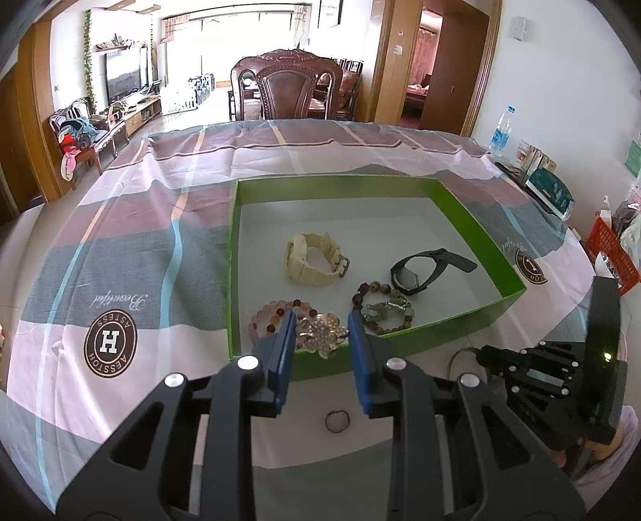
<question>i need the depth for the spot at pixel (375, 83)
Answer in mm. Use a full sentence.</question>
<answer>The camera depth at the spot at pixel (375, 83) is 1805 millimeters.</answer>
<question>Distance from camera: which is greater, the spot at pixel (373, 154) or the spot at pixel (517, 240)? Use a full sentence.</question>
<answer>Ranking the spot at pixel (373, 154) and the spot at pixel (517, 240) by depth, the farther comes out as the spot at pixel (373, 154).</answer>
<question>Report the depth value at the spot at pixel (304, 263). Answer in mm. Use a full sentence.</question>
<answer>From the lens, the spot at pixel (304, 263) is about 235 millimeters away.</answer>
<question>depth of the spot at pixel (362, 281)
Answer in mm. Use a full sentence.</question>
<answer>The spot at pixel (362, 281) appears at a camera distance of 269 millimeters.</answer>
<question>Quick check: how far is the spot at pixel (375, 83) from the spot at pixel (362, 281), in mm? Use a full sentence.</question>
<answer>The spot at pixel (375, 83) and the spot at pixel (362, 281) sit about 2248 millimeters from each other.</answer>
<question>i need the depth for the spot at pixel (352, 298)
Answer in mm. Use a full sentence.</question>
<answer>Seen from the camera, the spot at pixel (352, 298) lies at a depth of 247 millimeters.</answer>
